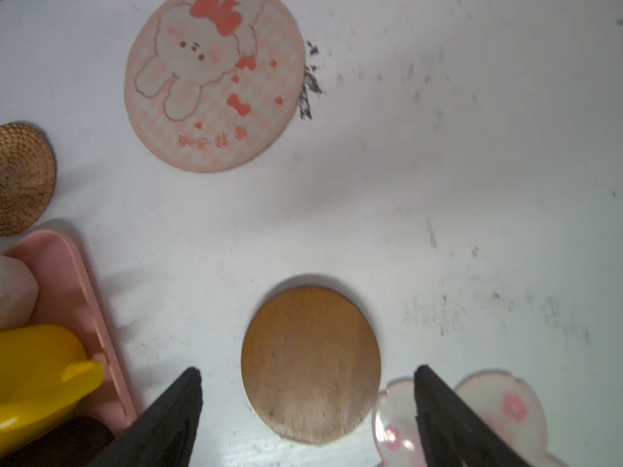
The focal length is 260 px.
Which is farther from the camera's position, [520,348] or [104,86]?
[104,86]

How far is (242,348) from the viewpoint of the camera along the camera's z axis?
21.1cm

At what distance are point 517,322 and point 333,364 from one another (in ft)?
0.46

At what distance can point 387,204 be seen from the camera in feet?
0.71

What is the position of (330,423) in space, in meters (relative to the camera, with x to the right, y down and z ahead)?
(0.014, 0.133, 0.199)

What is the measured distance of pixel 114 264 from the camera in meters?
0.24

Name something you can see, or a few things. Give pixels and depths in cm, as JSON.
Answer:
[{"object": "brown disc coaster", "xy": [311, 364], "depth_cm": 20.4}]

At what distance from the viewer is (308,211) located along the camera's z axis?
0.22m

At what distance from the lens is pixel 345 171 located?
22.2 centimetres

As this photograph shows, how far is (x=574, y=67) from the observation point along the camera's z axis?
207 mm

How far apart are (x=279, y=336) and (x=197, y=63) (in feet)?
0.80

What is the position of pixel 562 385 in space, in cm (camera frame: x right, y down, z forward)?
(17.9, 10.2, 19.1)

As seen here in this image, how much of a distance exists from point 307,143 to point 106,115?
0.671ft

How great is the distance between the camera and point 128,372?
9.09 inches

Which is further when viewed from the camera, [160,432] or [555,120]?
[555,120]

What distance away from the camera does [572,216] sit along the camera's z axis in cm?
19.9

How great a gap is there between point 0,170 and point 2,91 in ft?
0.28
